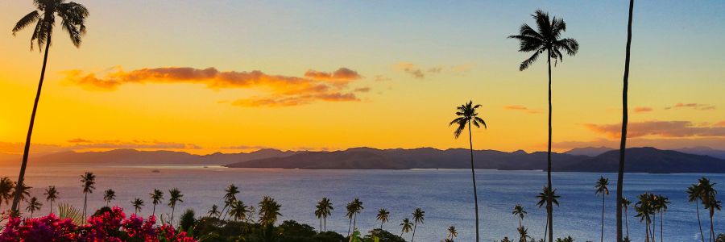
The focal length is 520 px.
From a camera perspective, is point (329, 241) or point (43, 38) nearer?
point (43, 38)

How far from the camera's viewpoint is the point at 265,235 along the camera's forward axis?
2295cm

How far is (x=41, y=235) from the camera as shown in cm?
843

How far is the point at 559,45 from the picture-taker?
39.5m

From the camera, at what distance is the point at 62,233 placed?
29.2 feet

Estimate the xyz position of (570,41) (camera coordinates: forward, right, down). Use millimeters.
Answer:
(39375, 15855, -6041)

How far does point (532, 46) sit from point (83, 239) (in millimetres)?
36402

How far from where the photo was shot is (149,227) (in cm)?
963

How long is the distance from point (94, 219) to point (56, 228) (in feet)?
2.13

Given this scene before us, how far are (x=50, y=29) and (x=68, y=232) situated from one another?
28916mm

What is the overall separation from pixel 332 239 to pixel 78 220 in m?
62.2

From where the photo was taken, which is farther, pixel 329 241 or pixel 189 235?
pixel 329 241

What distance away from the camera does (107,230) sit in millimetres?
9469

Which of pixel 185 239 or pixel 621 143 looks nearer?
pixel 185 239

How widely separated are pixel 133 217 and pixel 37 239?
4.91ft

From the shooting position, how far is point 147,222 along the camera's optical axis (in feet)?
31.9

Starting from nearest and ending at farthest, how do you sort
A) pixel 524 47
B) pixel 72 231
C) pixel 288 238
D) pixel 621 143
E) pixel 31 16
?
pixel 72 231 → pixel 621 143 → pixel 31 16 → pixel 524 47 → pixel 288 238

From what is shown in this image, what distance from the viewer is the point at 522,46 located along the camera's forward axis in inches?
1564

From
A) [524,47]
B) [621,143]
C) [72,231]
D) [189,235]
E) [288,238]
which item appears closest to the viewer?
[72,231]

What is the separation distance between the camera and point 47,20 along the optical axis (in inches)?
1275

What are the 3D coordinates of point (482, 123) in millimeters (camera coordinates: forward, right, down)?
(66625, 15515, 259)

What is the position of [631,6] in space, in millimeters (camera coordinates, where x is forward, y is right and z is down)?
(28953, 15086, -6382)

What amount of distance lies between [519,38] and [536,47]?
141 centimetres
